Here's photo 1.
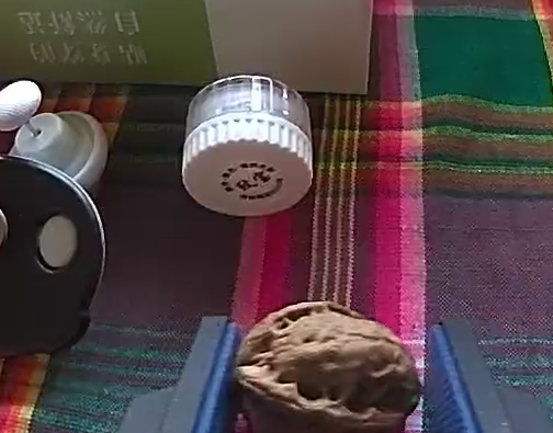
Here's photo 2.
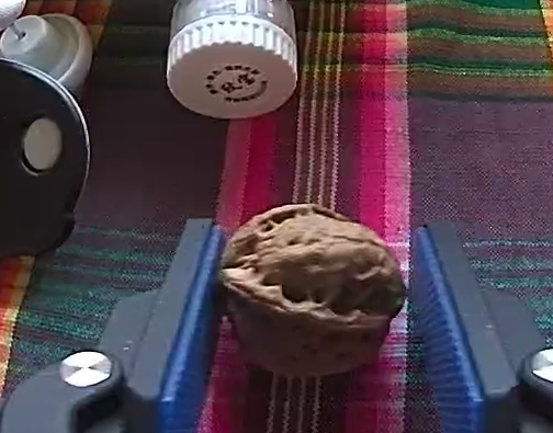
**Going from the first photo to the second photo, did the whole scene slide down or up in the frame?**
Up.

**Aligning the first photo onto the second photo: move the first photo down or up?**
Up.

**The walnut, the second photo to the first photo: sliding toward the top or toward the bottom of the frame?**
Toward the bottom.

